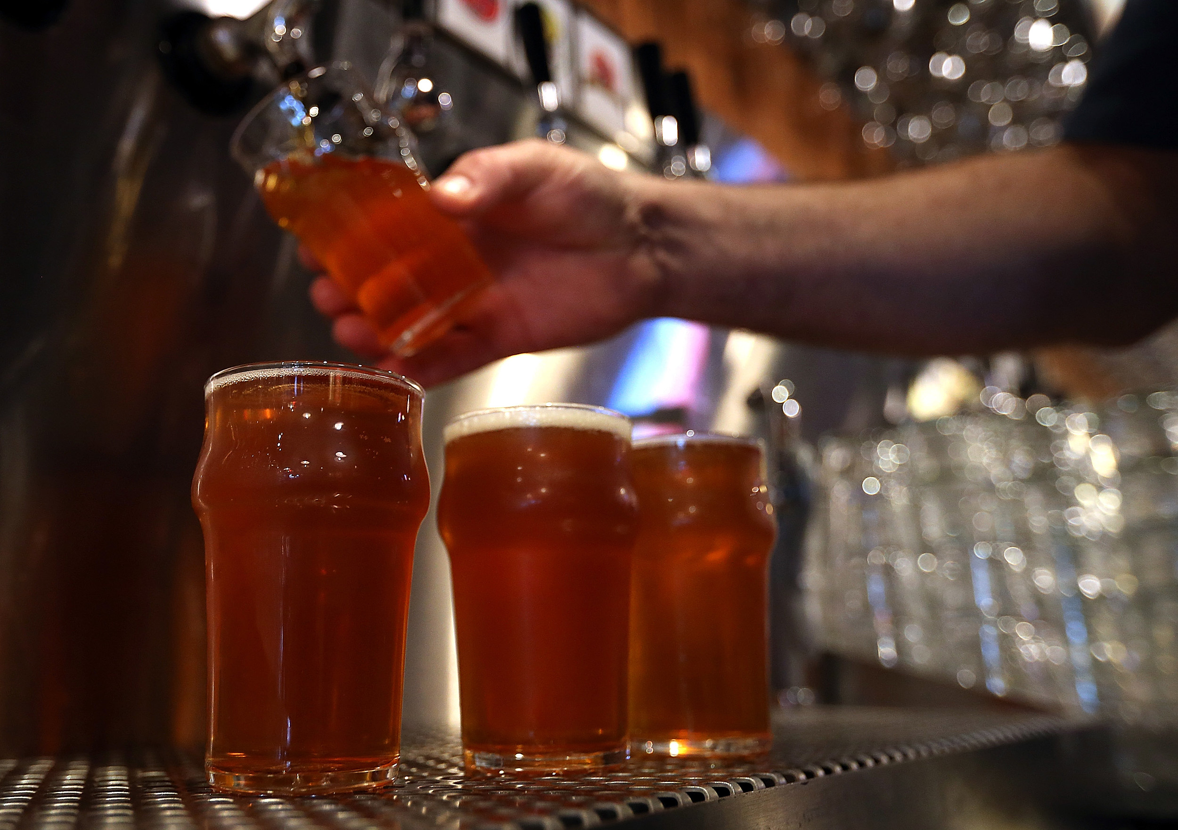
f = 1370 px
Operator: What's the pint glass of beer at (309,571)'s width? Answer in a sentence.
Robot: The span of the pint glass of beer at (309,571) from edge to edge is 7.1 cm.
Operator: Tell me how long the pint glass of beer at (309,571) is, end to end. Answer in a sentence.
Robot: The longest side of the pint glass of beer at (309,571) is approximately 15.0 cm.
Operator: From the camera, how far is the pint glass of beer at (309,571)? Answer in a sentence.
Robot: Relative to the camera, the pint glass of beer at (309,571) sits at a depth of 47.7 cm.
